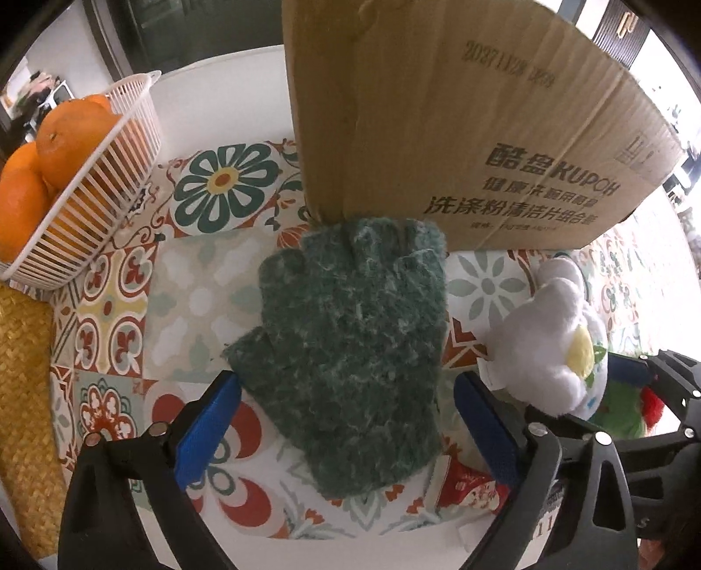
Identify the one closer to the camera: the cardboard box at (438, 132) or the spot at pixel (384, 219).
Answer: That's the cardboard box at (438, 132).
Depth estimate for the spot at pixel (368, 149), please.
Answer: The camera is 3.0 inches from the spot at pixel (368, 149).
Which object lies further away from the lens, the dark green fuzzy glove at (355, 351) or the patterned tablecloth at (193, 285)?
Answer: The patterned tablecloth is deeper.
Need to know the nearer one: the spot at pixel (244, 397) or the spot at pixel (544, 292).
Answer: The spot at pixel (544, 292), by the look of it.
